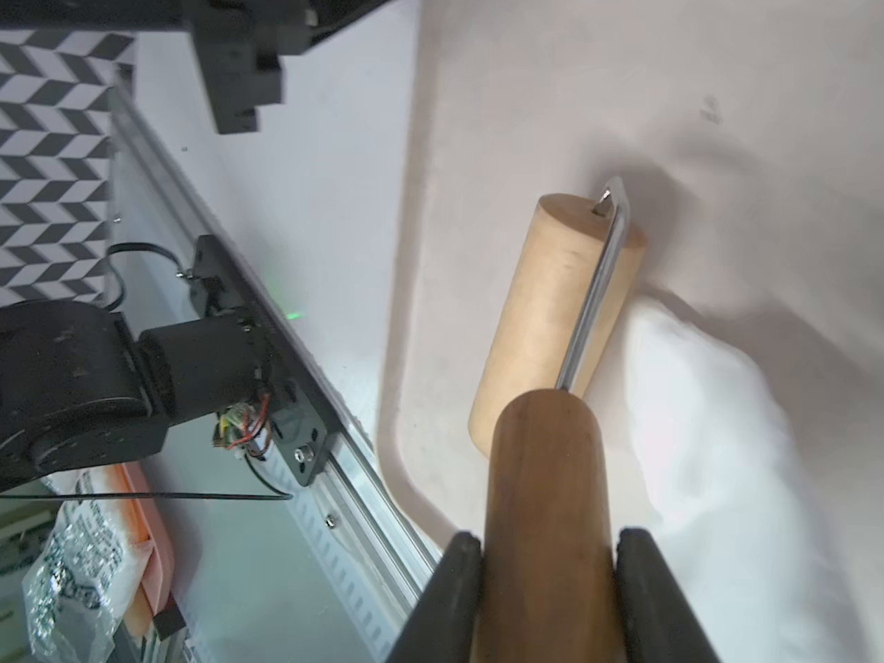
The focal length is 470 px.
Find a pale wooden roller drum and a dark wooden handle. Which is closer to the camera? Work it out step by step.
Pale wooden roller drum: at (566, 235), depth: about 14.9 cm
Dark wooden handle: at (547, 631), depth: about 6.8 cm
Compare the depths: 6.8 < 14.9
Closer: dark wooden handle
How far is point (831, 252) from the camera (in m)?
0.14
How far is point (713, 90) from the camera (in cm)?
15.1
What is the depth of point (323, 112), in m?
0.27
